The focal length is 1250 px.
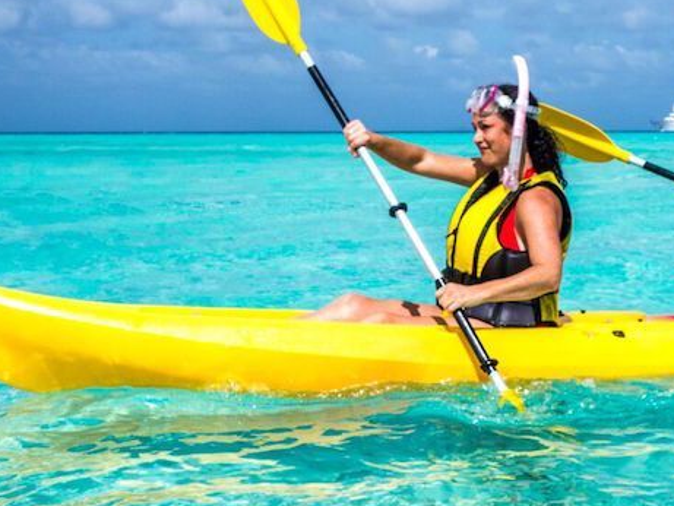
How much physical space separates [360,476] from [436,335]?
4.09 feet

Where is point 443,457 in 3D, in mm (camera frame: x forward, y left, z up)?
(5755, -496, -941)

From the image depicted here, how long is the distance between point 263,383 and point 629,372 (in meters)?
1.94

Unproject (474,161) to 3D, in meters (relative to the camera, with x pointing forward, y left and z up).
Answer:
(7.19, -0.80, 0.53)

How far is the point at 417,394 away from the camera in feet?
21.8

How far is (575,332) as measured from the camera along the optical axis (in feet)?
21.6

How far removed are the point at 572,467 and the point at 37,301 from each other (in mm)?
2853

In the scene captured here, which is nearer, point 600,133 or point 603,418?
point 603,418

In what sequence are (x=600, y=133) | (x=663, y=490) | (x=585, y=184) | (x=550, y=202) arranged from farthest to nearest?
(x=585, y=184) → (x=600, y=133) → (x=550, y=202) → (x=663, y=490)

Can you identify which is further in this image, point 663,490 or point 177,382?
point 177,382

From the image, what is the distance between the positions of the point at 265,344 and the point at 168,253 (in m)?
10.7

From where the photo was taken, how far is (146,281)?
1407cm

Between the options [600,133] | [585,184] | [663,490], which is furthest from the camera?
[585,184]

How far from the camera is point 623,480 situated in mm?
5299

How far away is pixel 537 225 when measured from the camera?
6273 mm

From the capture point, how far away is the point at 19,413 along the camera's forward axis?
704cm

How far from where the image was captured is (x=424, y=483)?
5.36 meters

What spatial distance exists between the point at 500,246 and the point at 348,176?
33217mm

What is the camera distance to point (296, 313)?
6941mm

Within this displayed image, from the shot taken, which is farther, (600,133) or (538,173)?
(600,133)

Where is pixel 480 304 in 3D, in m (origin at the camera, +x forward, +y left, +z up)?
(6.56, -0.76, -0.27)

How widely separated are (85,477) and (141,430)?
2.41 ft

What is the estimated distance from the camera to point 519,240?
649 centimetres
